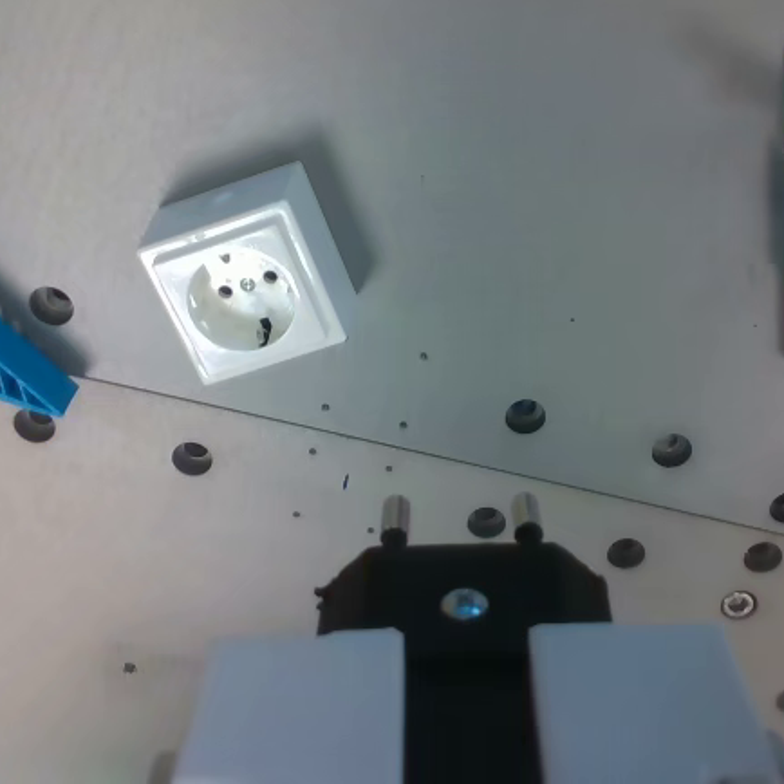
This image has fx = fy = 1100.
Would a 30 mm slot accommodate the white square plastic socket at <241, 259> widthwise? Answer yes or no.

No

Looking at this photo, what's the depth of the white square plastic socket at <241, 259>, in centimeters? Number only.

41.8

